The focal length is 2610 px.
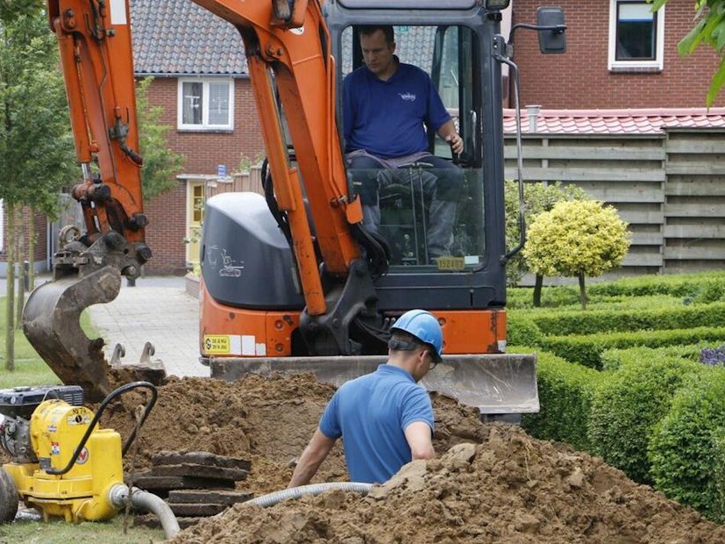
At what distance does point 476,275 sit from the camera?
685 inches

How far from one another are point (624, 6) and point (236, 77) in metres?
27.5

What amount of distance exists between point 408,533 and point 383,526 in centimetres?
17

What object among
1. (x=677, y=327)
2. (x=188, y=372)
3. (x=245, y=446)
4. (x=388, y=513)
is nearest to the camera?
(x=388, y=513)

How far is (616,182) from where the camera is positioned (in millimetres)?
37177

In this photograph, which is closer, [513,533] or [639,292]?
[513,533]

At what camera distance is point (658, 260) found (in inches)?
1482

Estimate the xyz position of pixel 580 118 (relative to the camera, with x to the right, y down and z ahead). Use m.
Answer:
(3.49, -2.46, 41.76)

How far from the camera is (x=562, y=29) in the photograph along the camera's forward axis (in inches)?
646

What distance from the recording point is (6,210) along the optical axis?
113 feet

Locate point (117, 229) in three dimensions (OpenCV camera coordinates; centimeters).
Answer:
(-155, -27, 1648)

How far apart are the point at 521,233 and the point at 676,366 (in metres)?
1.81

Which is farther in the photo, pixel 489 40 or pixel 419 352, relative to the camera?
pixel 489 40

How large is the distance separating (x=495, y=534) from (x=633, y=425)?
617cm

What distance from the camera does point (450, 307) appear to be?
57.1 ft

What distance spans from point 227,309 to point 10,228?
58.6 feet

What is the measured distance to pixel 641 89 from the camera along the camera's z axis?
4851cm

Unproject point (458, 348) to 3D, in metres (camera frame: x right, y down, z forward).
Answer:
(0.64, 0.51, 17.41)

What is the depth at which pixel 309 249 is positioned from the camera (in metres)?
16.8

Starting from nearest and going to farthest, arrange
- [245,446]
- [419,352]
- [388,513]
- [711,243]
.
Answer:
[388,513] < [419,352] < [245,446] < [711,243]

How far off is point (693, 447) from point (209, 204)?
6283mm

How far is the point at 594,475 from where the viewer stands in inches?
429

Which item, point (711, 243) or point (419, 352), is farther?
point (711, 243)
